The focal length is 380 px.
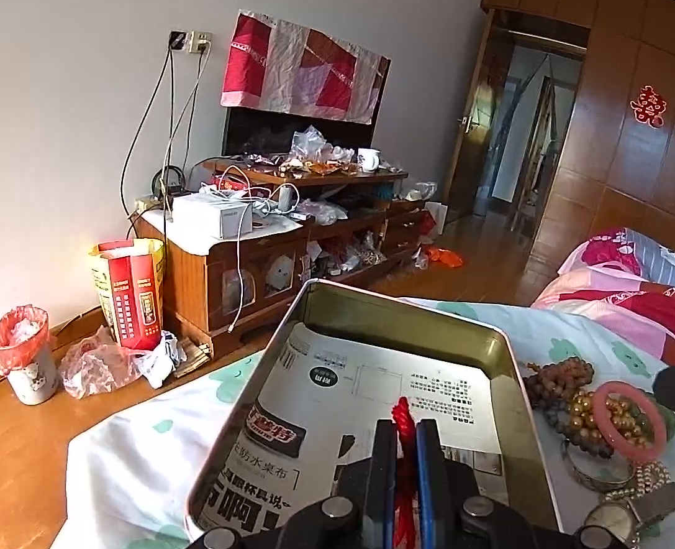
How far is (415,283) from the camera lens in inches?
75.16

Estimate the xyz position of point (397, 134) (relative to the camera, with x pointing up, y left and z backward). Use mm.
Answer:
(880, -341, -2263)

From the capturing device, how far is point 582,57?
261.3 centimetres

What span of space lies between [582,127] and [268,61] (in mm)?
2380

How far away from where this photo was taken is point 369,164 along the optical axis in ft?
4.868

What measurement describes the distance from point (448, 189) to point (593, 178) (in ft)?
3.879

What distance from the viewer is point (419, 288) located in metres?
1.863

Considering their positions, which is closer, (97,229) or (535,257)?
(97,229)

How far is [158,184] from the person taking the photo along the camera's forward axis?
1219 mm

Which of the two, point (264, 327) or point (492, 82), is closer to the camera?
point (264, 327)

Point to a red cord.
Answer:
(402,409)

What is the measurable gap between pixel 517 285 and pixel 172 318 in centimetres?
197.1

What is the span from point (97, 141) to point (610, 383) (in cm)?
135.3

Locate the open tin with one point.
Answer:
[513,395]

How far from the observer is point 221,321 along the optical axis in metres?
1.128

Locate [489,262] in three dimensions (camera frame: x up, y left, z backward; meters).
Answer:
(0.104, -1.040, -2.497)

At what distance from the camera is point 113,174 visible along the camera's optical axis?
108.0 centimetres

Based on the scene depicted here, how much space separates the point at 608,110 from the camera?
84.61 inches

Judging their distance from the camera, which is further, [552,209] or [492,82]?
[492,82]
